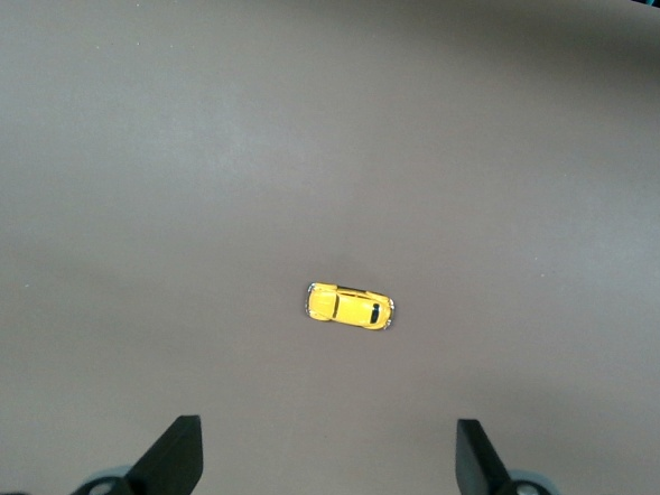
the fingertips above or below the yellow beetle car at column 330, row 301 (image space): below
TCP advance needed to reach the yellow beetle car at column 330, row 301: 38.1 centimeters
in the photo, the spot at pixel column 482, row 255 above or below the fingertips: above
